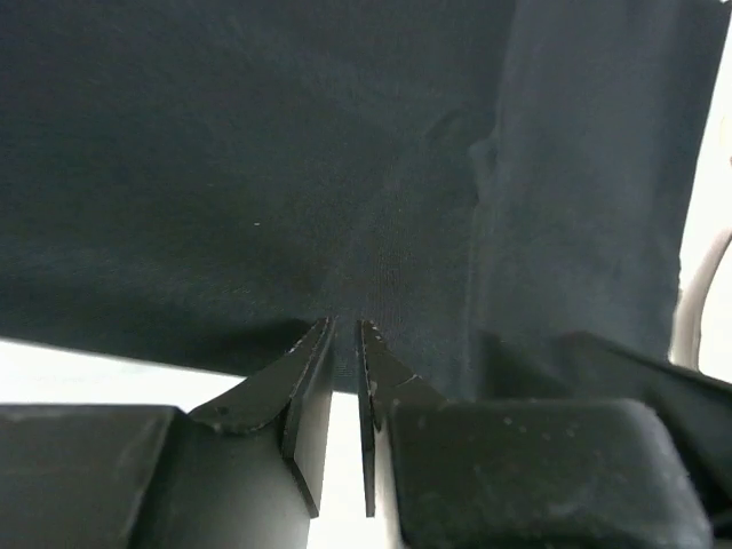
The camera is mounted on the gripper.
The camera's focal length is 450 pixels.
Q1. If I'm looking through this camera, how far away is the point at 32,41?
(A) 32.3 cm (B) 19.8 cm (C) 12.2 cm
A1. (C) 12.2 cm

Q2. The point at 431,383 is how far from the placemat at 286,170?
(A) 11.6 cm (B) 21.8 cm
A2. (A) 11.6 cm

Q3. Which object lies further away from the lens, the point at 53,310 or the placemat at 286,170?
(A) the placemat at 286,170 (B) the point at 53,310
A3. (A) the placemat at 286,170

